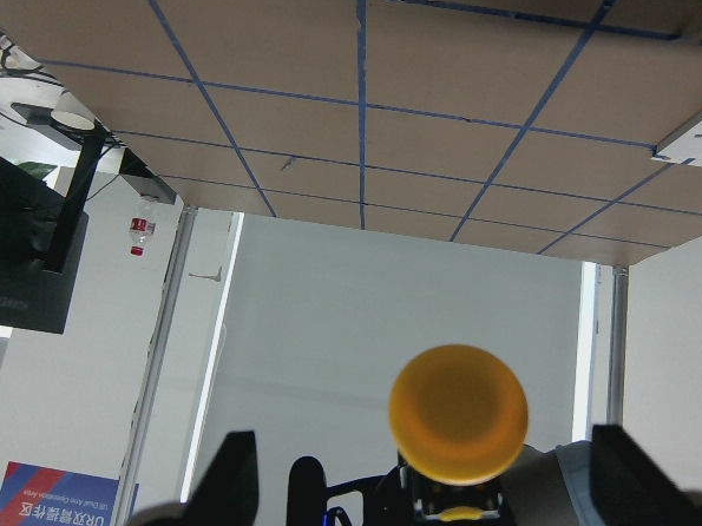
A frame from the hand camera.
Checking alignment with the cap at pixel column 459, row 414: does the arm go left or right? Right, I think.
